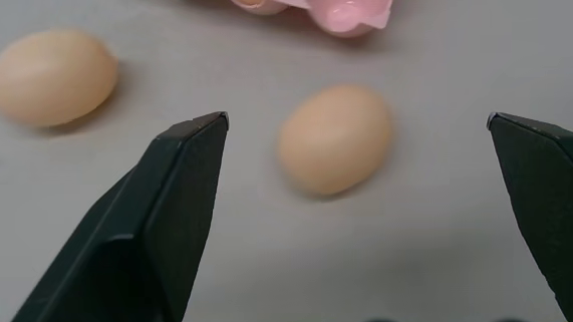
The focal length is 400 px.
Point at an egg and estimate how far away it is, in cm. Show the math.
Pixel: (58, 74)
Endpoints: (58, 30), (58, 124)
Size in the image = 124 − 30 = 94 px
True size ≈ 3.9 cm
Depth = focal length × true size / size in the image = 400 × 3.9 / 94 = 16.6 cm
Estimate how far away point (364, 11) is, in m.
0.205
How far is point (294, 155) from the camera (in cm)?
13.9
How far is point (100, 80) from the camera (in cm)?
16.6
